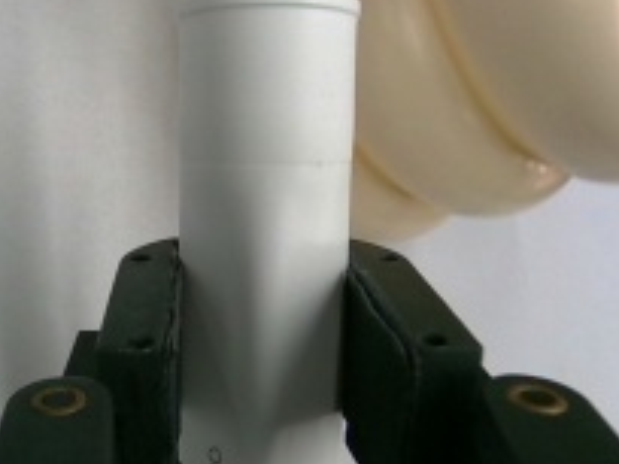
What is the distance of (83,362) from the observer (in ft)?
0.26

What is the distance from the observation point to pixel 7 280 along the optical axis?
127 millimetres

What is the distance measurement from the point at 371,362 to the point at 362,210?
98 millimetres

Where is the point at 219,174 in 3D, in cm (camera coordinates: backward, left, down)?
(-8.4, 1.2, -0.7)

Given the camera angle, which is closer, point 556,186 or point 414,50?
point 414,50

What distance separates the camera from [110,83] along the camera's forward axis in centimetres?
15.6

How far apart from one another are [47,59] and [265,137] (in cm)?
8.7

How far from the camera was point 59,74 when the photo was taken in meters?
0.15

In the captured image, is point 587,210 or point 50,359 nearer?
point 50,359

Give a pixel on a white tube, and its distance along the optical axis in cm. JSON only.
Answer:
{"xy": [268, 268], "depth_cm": 8.5}

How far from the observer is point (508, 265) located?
0.930 feet

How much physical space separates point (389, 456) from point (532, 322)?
0.741ft

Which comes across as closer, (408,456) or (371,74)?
(408,456)

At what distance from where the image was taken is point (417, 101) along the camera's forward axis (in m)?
0.14

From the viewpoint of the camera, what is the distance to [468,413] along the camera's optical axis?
0.07 meters

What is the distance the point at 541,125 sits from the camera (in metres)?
0.14

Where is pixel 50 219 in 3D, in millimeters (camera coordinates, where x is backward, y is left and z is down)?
(-137, 57, -3)

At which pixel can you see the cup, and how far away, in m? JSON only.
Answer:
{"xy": [532, 56], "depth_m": 0.127}

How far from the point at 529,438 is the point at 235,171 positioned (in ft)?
0.14
